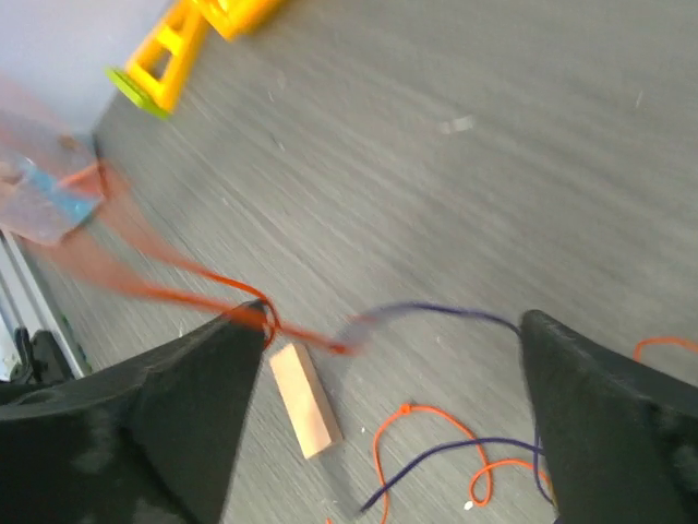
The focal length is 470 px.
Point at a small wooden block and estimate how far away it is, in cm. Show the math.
Location: (305, 399)
Opposite edges: (286, 346), (324, 449)
Size in pixels = sqrt((324 - 286)**2 + (449 - 346)**2) = 110 px
True size ~ 7.5 cm
Depth = focal length * true size / size in pixels = 470 * 7.5 / 110 = 32.0 cm
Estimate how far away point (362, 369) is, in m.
0.32
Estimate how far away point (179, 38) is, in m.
0.48
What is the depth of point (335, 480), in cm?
30.9
